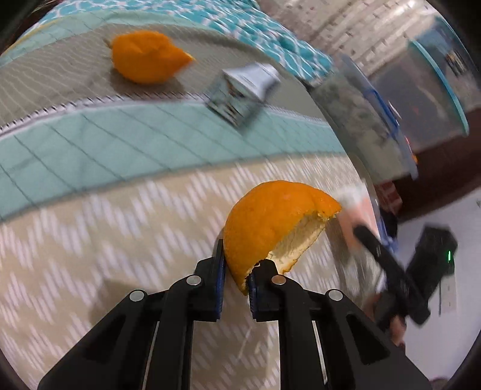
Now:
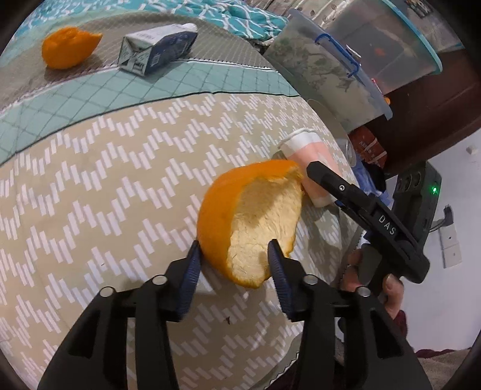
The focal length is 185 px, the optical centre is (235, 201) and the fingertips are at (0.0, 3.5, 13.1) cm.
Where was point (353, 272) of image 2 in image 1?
[371, 310]
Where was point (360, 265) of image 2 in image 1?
[377, 305]
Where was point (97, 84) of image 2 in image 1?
[187, 122]
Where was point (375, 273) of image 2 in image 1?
[386, 313]
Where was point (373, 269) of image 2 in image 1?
[386, 309]
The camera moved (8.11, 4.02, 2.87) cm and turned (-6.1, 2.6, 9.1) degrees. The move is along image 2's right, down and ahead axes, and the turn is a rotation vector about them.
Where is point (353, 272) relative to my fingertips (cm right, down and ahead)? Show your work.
Match in image 1: (371, 310)
Lens distortion: too large to triangulate
Depth by eye ~ 17.5 cm
Right of the camera ~ 13.9 cm
Down from the camera ~ 8.4 cm
Offset = (right, down, depth) - fingertips = (13.9, 8.4, 17.5) - (0.0, 3.5, 13.1) = (13.9, 4.9, 4.4) cm
Is that point where the fingertips would close? no
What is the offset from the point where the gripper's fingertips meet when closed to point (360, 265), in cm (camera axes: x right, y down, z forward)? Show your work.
Match in image 1: (377, 305)
Lens distortion: too large to triangulate
Depth by eye ~ 15.8 cm
Right of the camera ~ 13.4 cm
Down from the camera ~ 6.8 cm
Offset = (right, down, depth) - fingertips = (13.4, 6.8, 15.8) - (0.0, 3.5, 13.1) = (13.4, 3.3, 2.7) cm
Is that point where the fingertips would close? no
